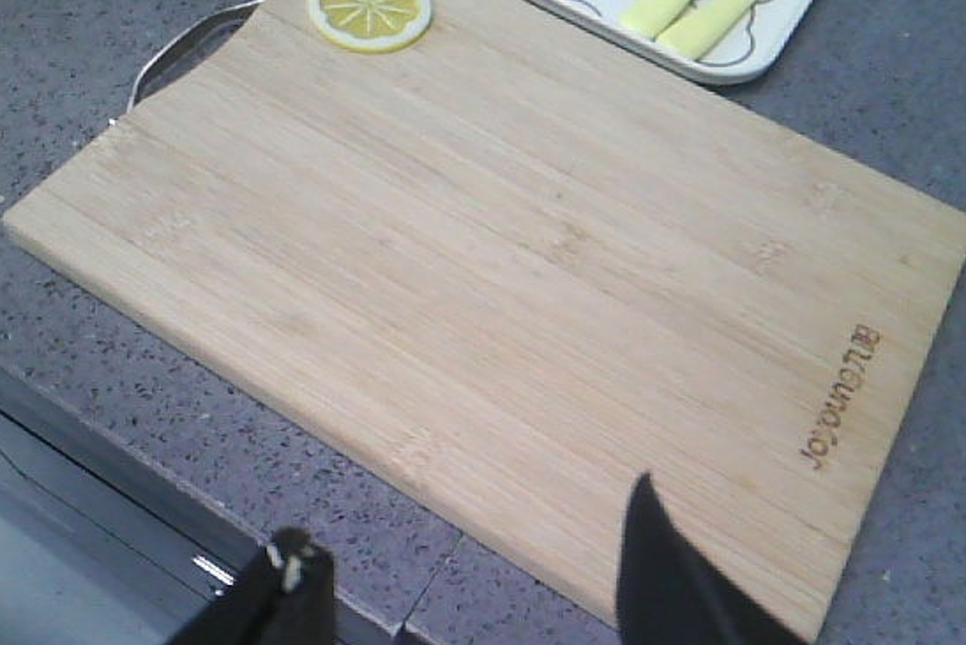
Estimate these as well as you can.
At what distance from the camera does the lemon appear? 408mm, roughly.
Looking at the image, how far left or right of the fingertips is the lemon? Close to 46mm to the left.
